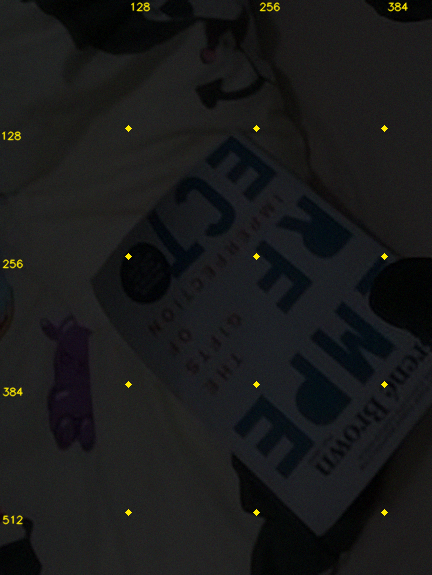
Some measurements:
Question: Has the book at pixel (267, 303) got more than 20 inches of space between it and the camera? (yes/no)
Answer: No.

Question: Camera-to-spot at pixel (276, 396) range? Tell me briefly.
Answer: 16.0 inches, roughly.

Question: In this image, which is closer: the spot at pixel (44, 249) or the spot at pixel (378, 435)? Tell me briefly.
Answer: It's the spot at pixel (378, 435).

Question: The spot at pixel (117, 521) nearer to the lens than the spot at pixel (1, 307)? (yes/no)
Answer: Yes.

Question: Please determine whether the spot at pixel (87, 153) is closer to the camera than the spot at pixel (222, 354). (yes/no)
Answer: No.

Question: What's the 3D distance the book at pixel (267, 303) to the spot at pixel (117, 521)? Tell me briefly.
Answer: Looks like 8.9 inches.

